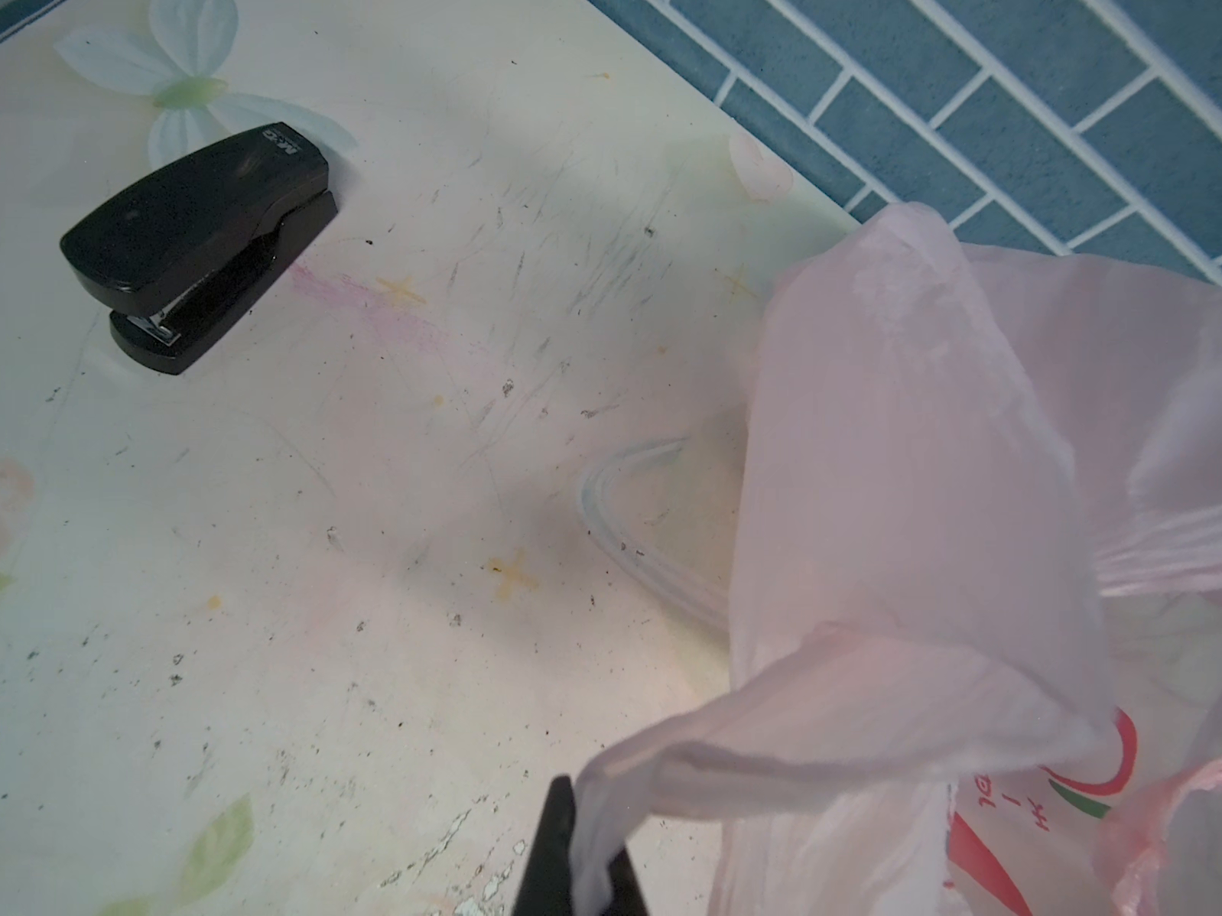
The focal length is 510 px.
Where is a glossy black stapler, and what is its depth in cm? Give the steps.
Location: (200, 245)
Opposite edges: (111, 309), (326, 160)
Span in the image = √((326 - 111)² + (309 - 160)²) = 262 px
True span ≈ 10.1 cm
Depth = focal length × true span / span in the image = 510 × 10.1 / 262 = 19.7 cm
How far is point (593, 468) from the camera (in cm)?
25.8
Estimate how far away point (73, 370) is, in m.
0.198
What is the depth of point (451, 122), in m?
0.284
